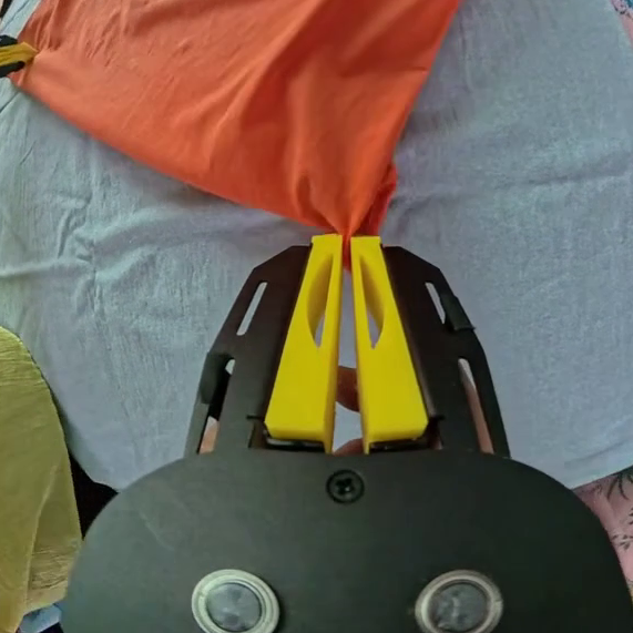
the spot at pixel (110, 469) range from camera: 30.8 centimeters.
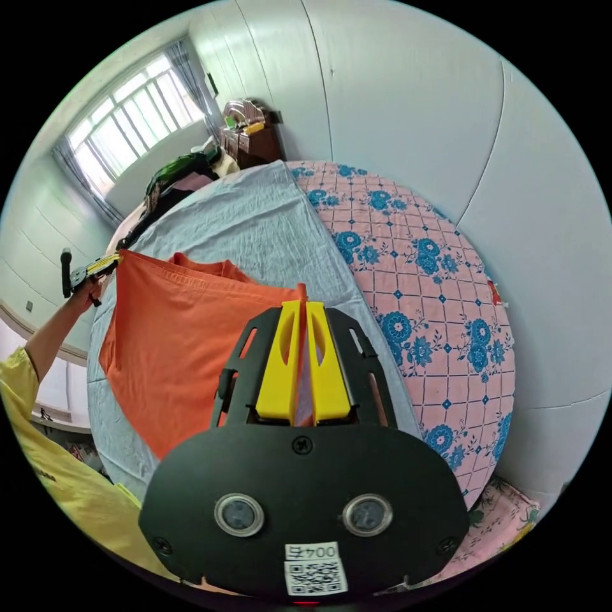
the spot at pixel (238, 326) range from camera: 24.8 centimeters.
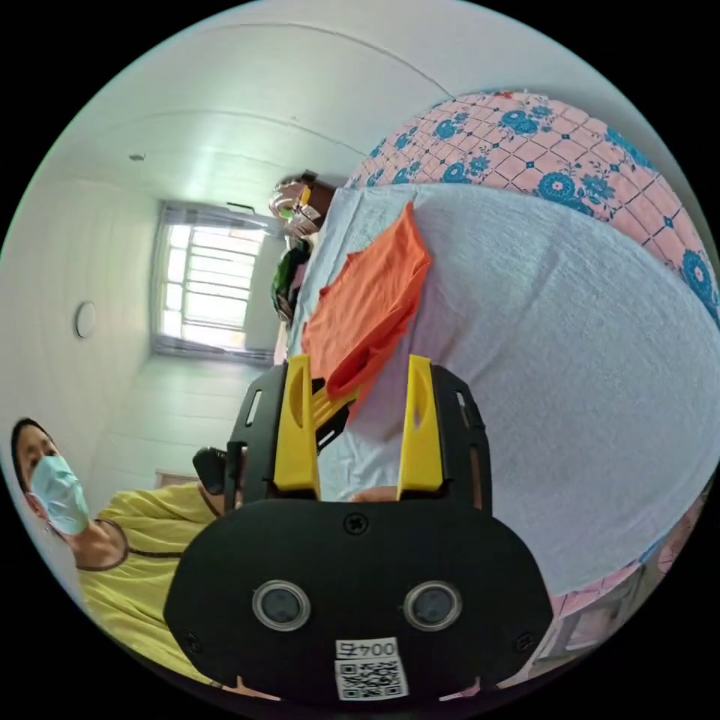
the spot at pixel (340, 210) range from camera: 56.9 centimeters.
